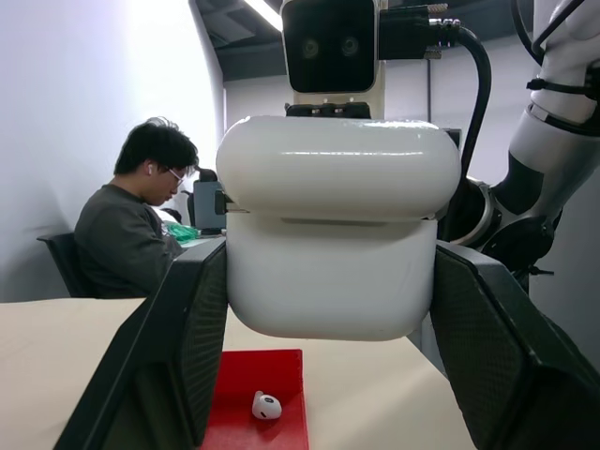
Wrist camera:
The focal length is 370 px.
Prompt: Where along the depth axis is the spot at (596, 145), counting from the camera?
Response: 284 mm

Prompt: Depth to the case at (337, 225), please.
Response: 85 mm

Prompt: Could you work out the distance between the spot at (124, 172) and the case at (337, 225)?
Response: 1070 mm

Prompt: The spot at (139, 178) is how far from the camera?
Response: 1021 mm

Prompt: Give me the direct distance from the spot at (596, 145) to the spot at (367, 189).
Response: 308 mm

